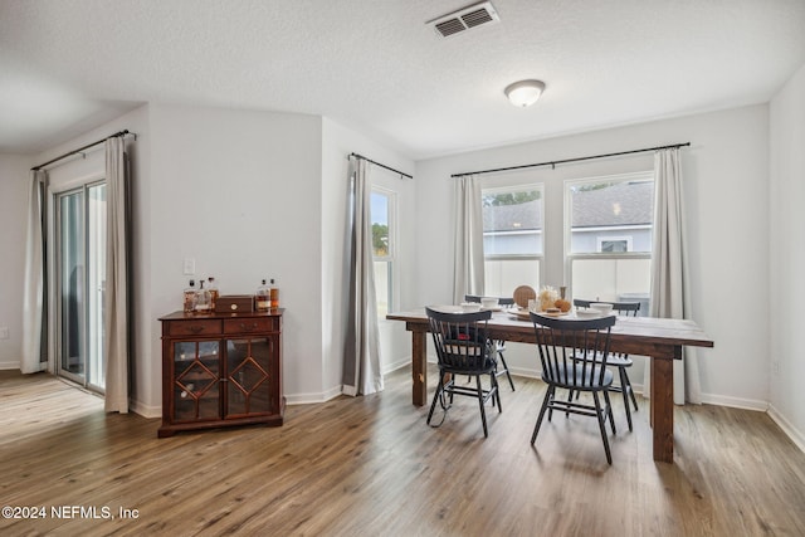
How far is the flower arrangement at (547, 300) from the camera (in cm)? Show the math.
Edge pixels: (546, 286), (546, 311)
True size ≈ 19.5 cm
Size in pixels = 311 - 286 = 25 px
Focal length ≈ 400 px
Distance = focal length · true size / size in pixels = 400 · 19.5 / 25 = 312.0 cm
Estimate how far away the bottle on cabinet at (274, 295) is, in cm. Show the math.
Edge pixels: (272, 278), (275, 309)
True size ≈ 26.2 cm
Size in pixels = √((275 - 272)² + (309 - 278)²) = 31 px
Distance = focal length · true size / size in pixels = 400 · 26.2 / 31 = 338.1 cm
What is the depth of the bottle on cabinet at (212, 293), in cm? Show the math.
Edge pixels: (211, 276), (213, 309)
True size ≈ 26.6 cm
Size in pixels = √((213 - 211)² + (309 - 276)²) = 33 px
Distance = focal length · true size / size in pixels = 400 · 26.6 / 33 = 322.4 cm
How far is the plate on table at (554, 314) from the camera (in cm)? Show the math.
Edge pixels: (534, 313), (569, 313)
True size ≈ 26.4 cm
Size in pixels = 569 - 534 = 35 px
Distance = focal length · true size / size in pixels = 400 · 26.4 / 35 = 301.7 cm
